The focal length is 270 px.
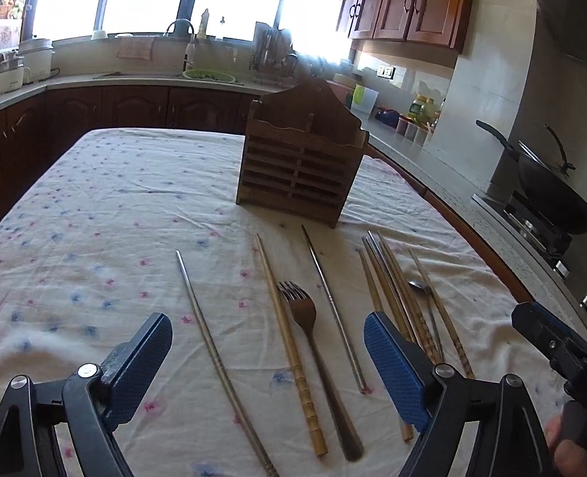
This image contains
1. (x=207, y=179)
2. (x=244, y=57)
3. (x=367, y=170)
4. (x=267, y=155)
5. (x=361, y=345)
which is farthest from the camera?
(x=244, y=57)

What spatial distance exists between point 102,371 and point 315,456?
146 mm

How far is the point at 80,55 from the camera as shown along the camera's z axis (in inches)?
43.45

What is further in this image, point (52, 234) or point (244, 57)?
point (244, 57)

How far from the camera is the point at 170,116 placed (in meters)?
1.157

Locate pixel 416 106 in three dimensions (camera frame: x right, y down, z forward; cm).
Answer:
(65.2, -67.4, 120.6)

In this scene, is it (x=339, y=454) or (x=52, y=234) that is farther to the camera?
(x=52, y=234)

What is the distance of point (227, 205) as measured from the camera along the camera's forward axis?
35.0 cm

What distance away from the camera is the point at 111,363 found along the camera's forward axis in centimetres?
6.2

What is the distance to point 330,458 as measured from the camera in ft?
0.448

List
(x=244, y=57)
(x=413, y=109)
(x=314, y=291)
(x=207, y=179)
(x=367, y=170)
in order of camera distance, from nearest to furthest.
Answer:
(x=314, y=291), (x=207, y=179), (x=367, y=170), (x=413, y=109), (x=244, y=57)

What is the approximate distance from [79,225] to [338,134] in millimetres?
347

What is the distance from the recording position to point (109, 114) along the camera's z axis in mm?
1031

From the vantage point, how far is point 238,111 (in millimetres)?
1249

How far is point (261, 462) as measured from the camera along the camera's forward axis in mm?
125

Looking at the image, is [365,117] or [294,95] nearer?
[294,95]

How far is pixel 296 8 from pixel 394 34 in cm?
99.0

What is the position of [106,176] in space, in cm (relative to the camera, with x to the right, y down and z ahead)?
(-27.3, -9.4, 33.1)

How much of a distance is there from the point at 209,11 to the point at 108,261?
1957mm

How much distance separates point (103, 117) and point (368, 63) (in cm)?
179.2

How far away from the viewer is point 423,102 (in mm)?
1171

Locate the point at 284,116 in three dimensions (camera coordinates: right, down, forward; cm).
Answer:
(-1.0, -16.6, 35.0)

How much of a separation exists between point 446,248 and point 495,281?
0.386ft
